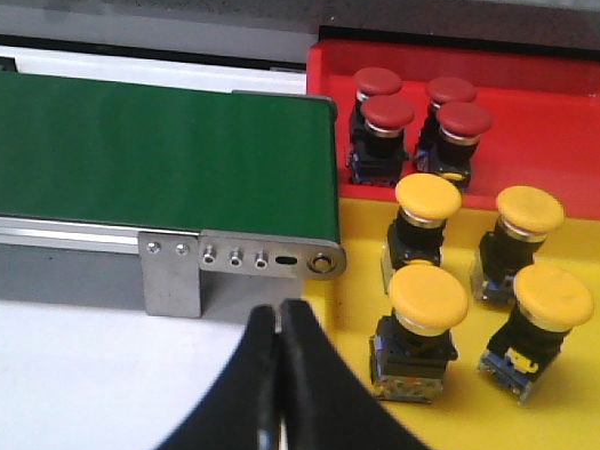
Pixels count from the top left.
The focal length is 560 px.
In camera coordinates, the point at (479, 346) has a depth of 0.35 m.
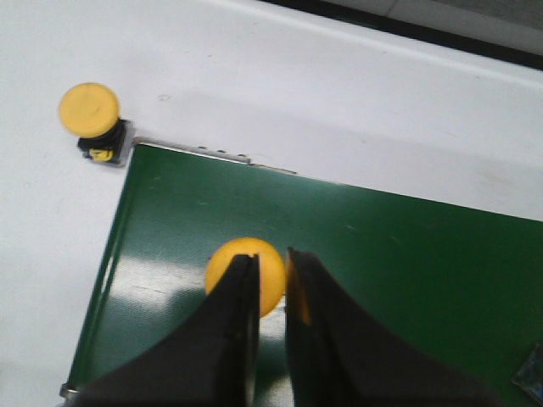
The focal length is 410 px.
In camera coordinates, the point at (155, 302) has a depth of 0.25 m.
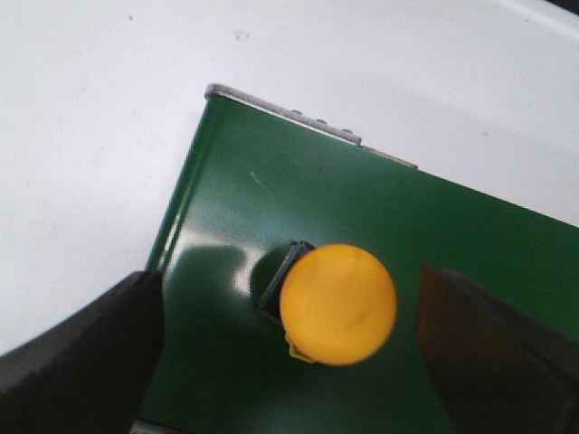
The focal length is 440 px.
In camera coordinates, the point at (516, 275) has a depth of 0.23 m.
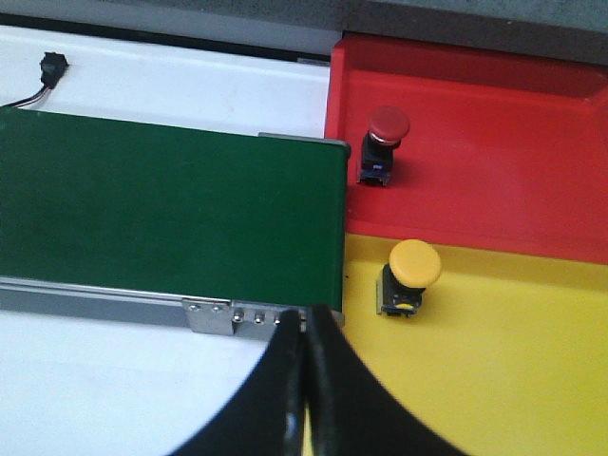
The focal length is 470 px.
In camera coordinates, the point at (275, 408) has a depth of 0.07 m.
